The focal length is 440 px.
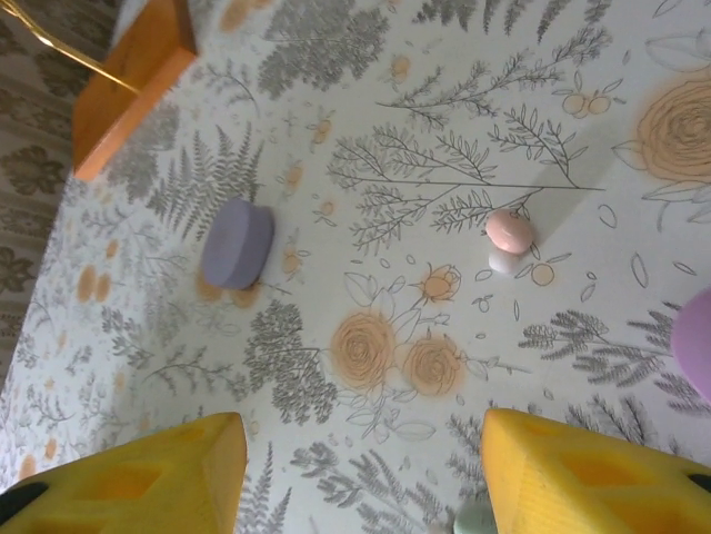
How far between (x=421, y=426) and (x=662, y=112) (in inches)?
6.53

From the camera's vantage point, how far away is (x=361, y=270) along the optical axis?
0.789ft

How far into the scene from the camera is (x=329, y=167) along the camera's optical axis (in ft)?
0.89

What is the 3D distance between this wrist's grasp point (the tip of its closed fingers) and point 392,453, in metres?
0.13

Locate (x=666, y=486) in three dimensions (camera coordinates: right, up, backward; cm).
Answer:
(4.3, -3.1, -6.0)

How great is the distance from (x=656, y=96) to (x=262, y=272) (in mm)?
228

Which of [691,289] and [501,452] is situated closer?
[501,452]

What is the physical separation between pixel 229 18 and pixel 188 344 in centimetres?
28.8

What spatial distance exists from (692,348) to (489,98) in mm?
143

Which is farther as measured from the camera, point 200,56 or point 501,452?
point 200,56

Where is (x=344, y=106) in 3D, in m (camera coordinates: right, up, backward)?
(-0.009, 0.102, -0.275)

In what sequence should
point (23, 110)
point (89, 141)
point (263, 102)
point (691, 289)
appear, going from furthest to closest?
point (23, 110) → point (89, 141) → point (263, 102) → point (691, 289)

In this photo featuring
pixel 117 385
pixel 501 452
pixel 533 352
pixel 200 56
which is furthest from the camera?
pixel 200 56

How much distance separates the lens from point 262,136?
320 millimetres

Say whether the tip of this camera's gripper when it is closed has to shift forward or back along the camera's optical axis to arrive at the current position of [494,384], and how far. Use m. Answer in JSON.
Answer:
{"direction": "forward", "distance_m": 0.093}

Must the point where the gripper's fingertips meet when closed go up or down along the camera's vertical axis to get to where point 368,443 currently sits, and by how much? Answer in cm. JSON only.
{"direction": "down", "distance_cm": 5.2}

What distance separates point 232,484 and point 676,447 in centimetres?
14.8

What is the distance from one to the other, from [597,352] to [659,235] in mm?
50

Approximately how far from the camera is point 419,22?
9.95 inches

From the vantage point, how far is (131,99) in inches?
17.19

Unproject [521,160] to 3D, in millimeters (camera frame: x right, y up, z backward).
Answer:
(75, 49, -199)

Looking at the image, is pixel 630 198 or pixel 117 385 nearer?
pixel 630 198

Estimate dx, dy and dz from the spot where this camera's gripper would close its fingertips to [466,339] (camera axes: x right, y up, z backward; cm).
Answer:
(4.8, 0.2, -10.4)

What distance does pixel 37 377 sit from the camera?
475 millimetres

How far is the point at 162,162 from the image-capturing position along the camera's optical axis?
0.40m

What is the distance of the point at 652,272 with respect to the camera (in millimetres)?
160

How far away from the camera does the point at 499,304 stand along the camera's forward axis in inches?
7.56
